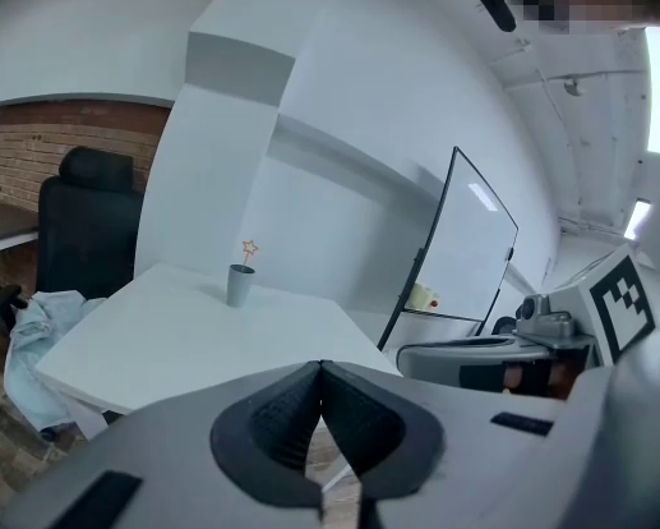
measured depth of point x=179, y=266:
633 mm
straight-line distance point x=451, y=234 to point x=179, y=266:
1286 mm
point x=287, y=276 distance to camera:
999 mm
